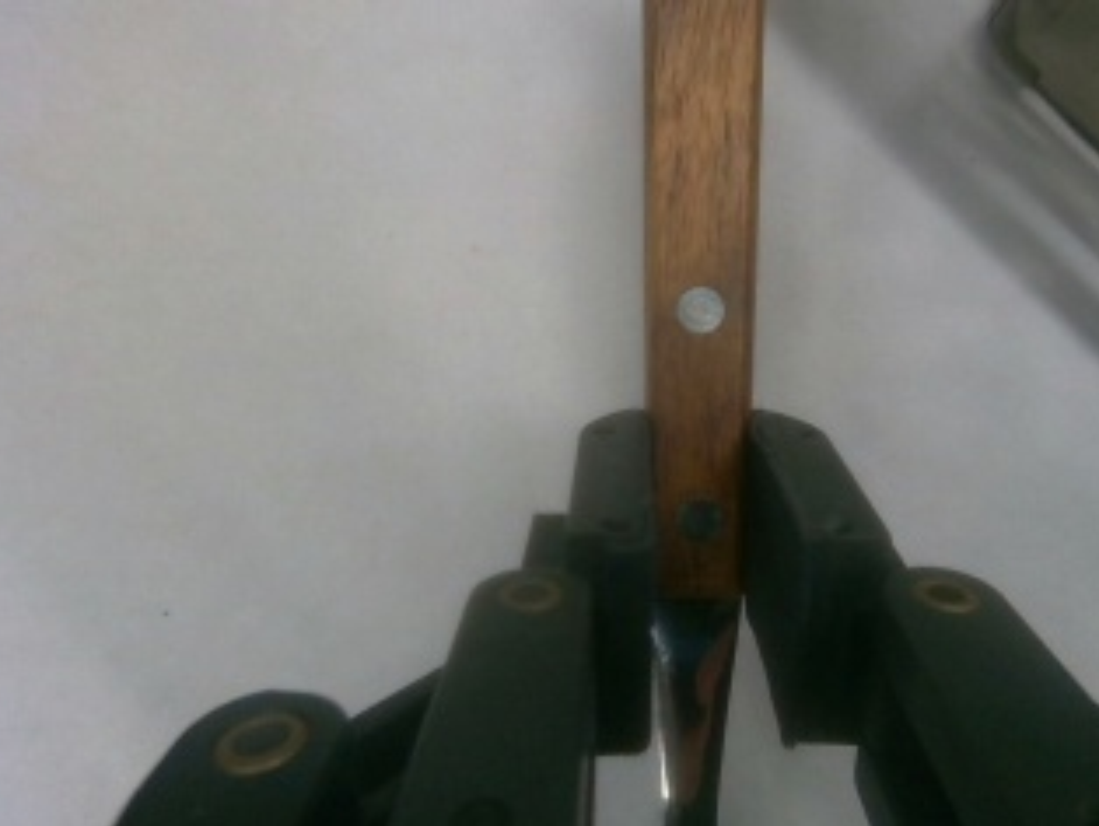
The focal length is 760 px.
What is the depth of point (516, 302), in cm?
13.1
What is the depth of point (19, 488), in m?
0.134
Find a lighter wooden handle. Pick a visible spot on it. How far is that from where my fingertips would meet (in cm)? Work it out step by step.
Where the fingertips would meet: at (689, 464), depth: about 11.2 cm
Lighter wooden handle: at (684, 393), depth: about 8.5 cm
Forward = object depth - fingertip depth = 8.5 - 11.2 = -2.7 cm
Right of the fingertips: about -0.3 cm
Down from the fingertips: about -0.9 cm
Straight-line distance = sqrt(forward^2 + right^2 + down^2) = sqrt((-2.7)^2 + (-0.3)^2 + (-0.9)^2) = 2.9 cm
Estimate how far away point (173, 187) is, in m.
0.136
